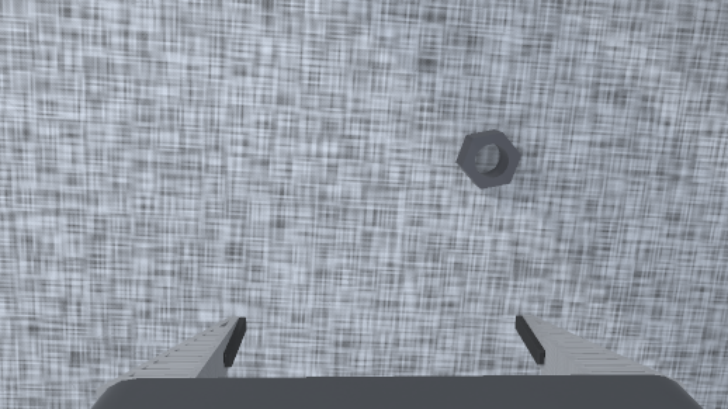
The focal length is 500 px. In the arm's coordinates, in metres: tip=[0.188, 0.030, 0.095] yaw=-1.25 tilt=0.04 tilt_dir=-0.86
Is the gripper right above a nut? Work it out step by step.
Nut: pixel (503, 163)
Spot straight below the gripper: (363, 223)
Gap right in the picture: about 0.069 m
Gap up in the picture: about 0.033 m
Picture right, in the arm's axes = (cos(yaw), sin(yaw)) = (cos(-1.25), sin(-1.25)) = (0.315, -0.949)
Picture up, in the arm's axes = (-sin(yaw), cos(yaw)) = (0.949, 0.315)
Move = gap right * picture right + gap up * picture up = 0.069 * (0.315, -0.949) + 0.033 * (0.949, 0.315) = (0.053, -0.055) m
Goal = tip + move = (0.188, 0.030) + (0.053, -0.055) = (0.241, -0.025) m
Distance to move = sqrt(0.053^2 + (-0.055)^2) = 0.076 m
Lined up (within 0.02 m)? 0.076 >= 0.02, so no
